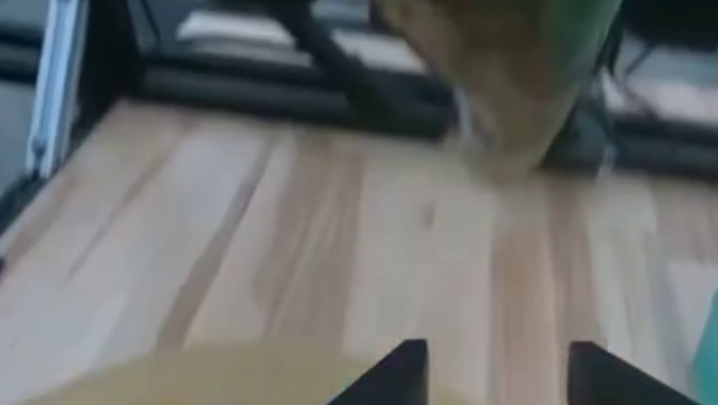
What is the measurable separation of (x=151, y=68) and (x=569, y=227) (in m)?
0.38

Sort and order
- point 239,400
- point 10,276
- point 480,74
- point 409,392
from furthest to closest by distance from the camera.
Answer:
point 10,276
point 239,400
point 480,74
point 409,392

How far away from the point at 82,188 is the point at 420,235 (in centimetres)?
24.3

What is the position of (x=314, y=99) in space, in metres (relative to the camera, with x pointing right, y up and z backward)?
(-0.036, 0.087, -0.556)

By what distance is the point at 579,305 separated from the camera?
0.40 metres

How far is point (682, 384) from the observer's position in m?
0.35

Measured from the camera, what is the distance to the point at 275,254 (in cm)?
43.1

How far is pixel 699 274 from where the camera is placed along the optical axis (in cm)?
43.1

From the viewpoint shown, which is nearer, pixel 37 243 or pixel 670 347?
pixel 670 347

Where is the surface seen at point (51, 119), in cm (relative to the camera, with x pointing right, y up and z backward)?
(-22.1, 5.9, -49.4)

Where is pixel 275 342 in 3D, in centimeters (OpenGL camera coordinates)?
(-4.8, -8.2, -37.3)

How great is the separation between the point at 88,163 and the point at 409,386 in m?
0.47

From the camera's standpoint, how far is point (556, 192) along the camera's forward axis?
0.50 meters

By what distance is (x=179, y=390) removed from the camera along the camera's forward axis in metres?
0.34

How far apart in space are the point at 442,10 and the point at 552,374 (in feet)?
0.85

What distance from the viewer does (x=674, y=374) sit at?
0.36 metres

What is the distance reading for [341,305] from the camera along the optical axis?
1.301 ft

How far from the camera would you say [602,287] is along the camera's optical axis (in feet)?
1.36

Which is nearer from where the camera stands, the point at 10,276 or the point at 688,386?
the point at 688,386

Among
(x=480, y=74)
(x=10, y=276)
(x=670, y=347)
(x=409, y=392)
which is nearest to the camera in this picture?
(x=409, y=392)

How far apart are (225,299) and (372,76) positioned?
0.23m

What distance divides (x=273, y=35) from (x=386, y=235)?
0.28 metres

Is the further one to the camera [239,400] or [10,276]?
[10,276]
